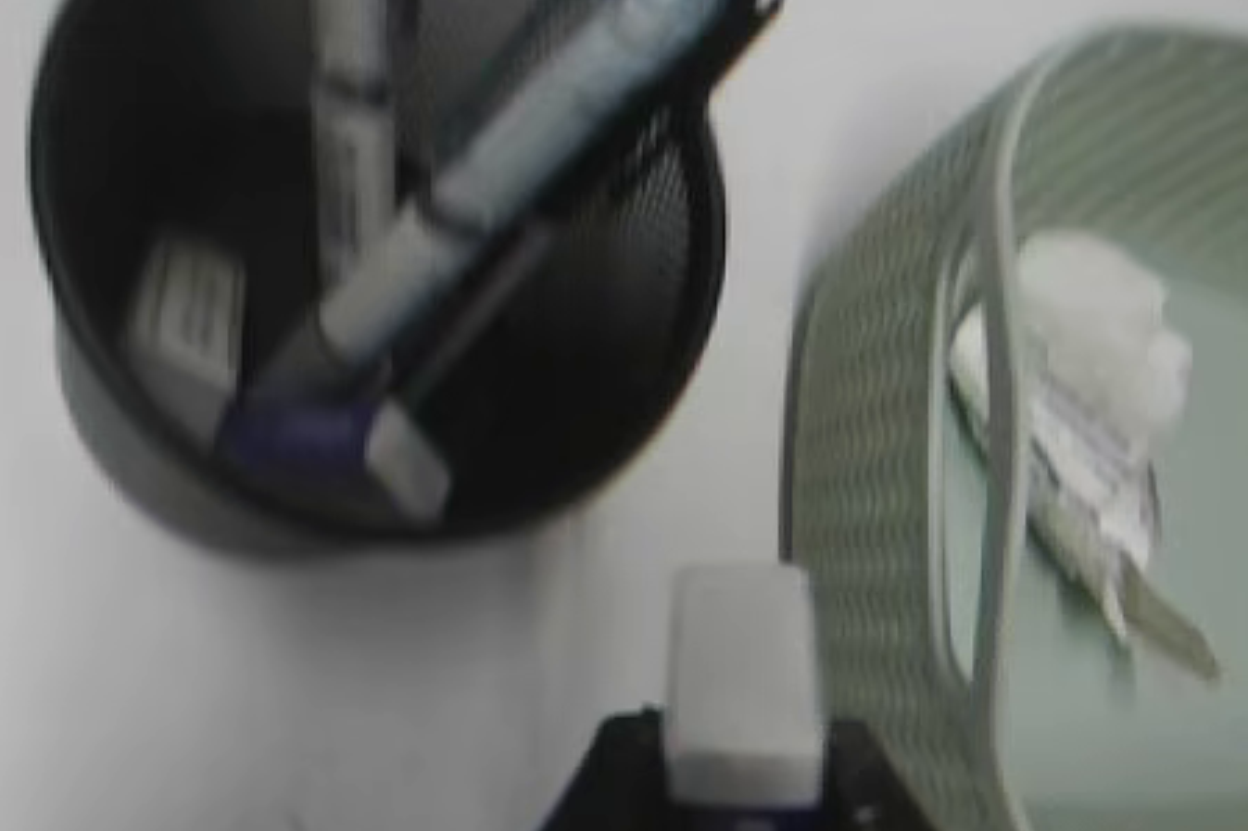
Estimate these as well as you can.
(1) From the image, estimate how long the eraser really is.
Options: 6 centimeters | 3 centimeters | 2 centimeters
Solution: 2 centimeters
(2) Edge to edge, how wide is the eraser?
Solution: 1 centimeter
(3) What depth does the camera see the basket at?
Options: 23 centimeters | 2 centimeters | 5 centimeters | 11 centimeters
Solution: 23 centimeters
